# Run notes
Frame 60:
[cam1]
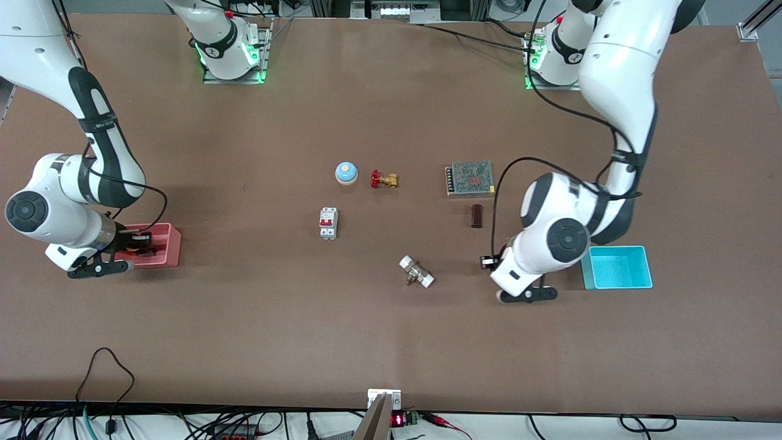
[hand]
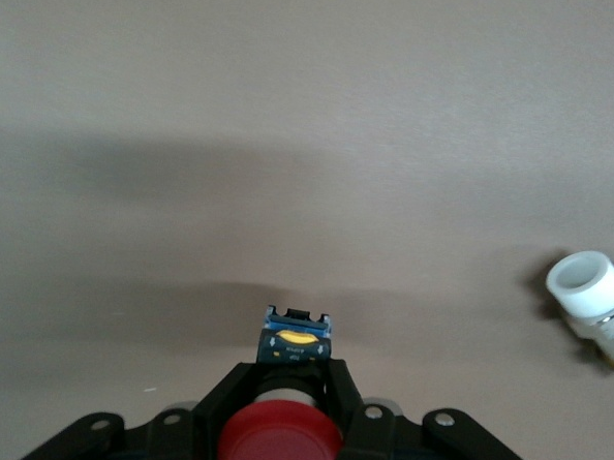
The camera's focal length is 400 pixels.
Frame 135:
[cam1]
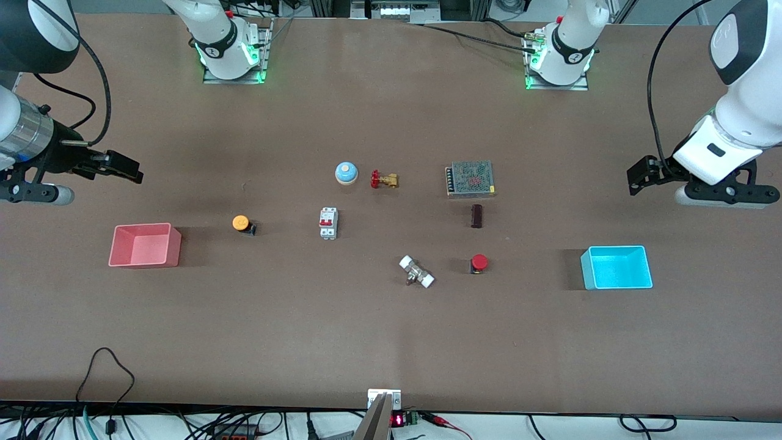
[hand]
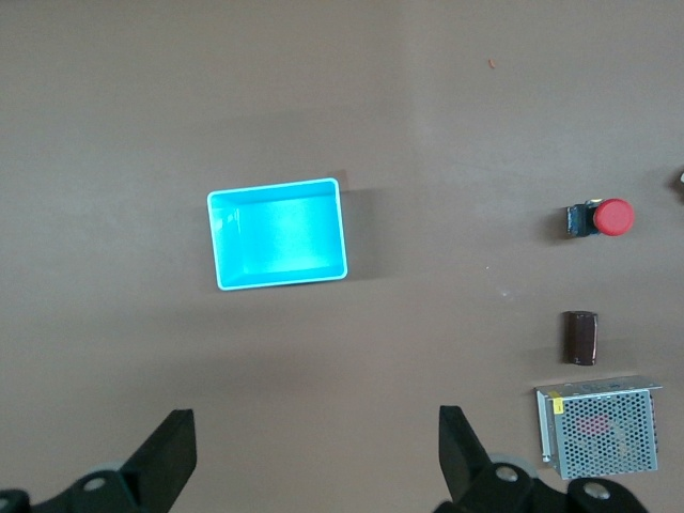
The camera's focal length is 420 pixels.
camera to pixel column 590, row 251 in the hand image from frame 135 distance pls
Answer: 49.9cm
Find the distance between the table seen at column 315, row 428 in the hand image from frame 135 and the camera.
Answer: 53.1cm
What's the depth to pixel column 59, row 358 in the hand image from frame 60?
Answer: 23.8cm
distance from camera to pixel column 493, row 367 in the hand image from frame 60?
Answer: 25.4cm
